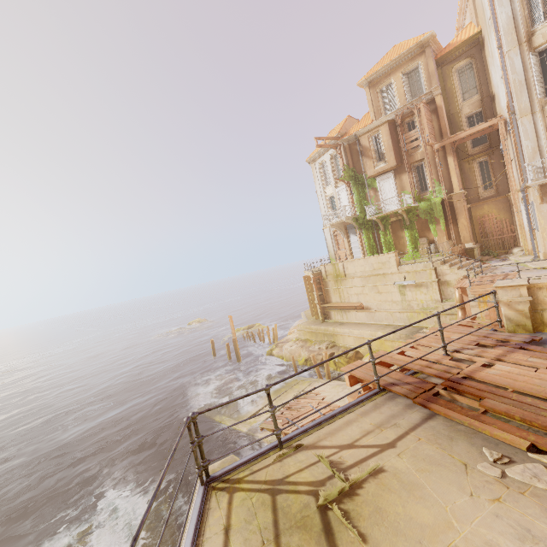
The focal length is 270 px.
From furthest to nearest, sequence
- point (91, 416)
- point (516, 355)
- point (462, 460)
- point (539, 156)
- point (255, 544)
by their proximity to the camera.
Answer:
point (91, 416) → point (539, 156) → point (516, 355) → point (462, 460) → point (255, 544)

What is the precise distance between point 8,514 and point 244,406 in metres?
14.3

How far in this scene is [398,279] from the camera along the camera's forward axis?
20.8m

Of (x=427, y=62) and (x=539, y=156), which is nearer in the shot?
(x=539, y=156)

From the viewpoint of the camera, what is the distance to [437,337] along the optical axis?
22.8 ft

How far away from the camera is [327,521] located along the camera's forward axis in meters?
2.94

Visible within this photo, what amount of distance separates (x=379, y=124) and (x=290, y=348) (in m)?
22.5

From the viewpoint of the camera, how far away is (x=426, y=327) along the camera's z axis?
63.7 feet

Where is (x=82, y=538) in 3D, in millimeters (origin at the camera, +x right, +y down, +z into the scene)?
(-8534, 11856, 12219)

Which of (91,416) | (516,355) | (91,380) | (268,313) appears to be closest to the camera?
(516,355)

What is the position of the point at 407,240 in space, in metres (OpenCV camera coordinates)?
(12.21, -3.00, 24.97)

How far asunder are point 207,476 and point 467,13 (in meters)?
34.4

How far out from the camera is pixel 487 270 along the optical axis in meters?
17.6

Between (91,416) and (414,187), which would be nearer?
(414,187)

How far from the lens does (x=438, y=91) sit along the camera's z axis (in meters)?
21.4

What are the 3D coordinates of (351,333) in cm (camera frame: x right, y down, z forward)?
(661, 509, 2311)

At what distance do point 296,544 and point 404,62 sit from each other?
30.4 m

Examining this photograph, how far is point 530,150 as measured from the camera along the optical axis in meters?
15.8

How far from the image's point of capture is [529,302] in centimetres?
617

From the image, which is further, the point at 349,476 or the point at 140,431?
the point at 140,431

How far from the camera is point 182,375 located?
108 ft

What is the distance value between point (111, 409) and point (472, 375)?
3225 centimetres

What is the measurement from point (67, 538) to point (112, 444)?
870 centimetres
